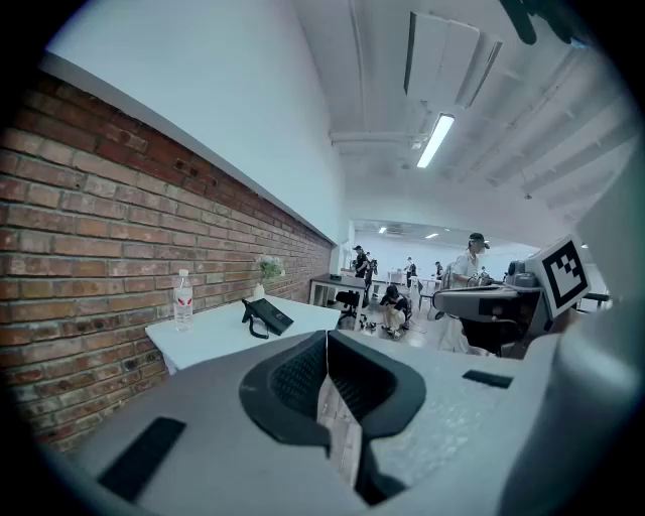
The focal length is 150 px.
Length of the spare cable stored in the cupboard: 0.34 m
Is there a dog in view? No
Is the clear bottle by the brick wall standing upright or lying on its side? Standing upright
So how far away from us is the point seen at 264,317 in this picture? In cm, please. 58.1 cm
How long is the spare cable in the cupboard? 0.34 m
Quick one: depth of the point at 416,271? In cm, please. 457.4 cm
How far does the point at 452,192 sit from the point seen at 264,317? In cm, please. 444.2 cm
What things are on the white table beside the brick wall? A clear bottle, a black object with a strap or cord, and a vase of flowers
